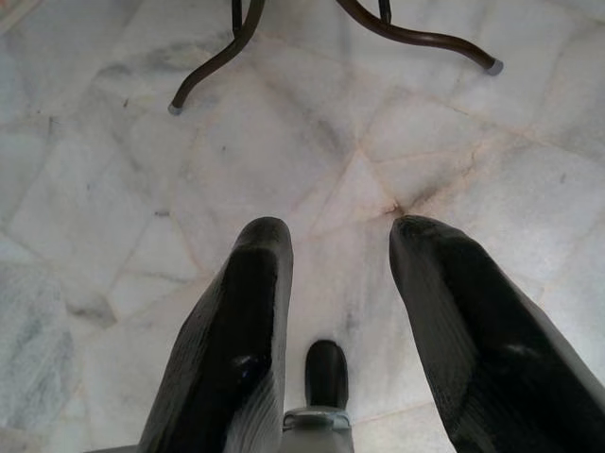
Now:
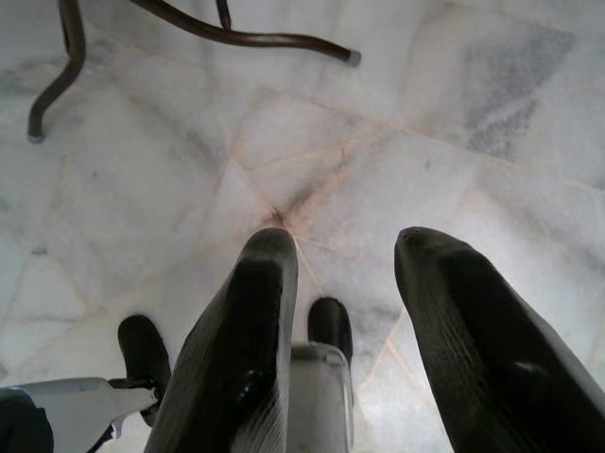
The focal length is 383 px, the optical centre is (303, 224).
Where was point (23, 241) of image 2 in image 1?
[149, 201]
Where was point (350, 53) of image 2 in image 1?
[493, 61]
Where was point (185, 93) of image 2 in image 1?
[320, 84]
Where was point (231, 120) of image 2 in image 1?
[362, 113]
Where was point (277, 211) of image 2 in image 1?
[399, 205]
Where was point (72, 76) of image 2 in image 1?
[231, 54]
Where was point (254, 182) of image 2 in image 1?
[379, 174]
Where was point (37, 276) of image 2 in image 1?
[157, 235]
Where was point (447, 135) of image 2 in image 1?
[587, 152]
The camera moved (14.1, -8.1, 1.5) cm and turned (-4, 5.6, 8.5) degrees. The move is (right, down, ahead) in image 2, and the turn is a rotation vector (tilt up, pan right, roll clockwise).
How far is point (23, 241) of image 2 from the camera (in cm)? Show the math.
Match in image 1: (149, 201)
Lens distortion: small
Corrected for the turn = (149, 201) rotated by (4, -5.6, -8.5) degrees = (99, 200)
Parallax in x = 99 − 23 = 76 px
Pixels from centre = 99 − 303 = -204 px
Depth = (focal length × move right − pixels from centre × move ahead) / parallax = (383 × 14.1 − (-204) × 1.5) / 76 = (5400.3 − (-306)) / 76 = 5706.3 / 76 = 75.1 cm
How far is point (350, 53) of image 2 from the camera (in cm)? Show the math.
Match in image 1: (493, 61)
Lens distortion: small
Corrected for the turn = (493, 61) rotated by (4, -5.6, -8.5) degrees = (427, 12)
Parallax in x = 427 − 350 = 77 px
Pixels from centre = 427 − 303 = 124 px
Depth = (focal length × move right − pixels from centre × move ahead) / parallax = (383 × 14.1 − 124 × 1.5) / 77 = (5400.3 − 186) / 77 = 5214.3 / 77 = 67.7 cm
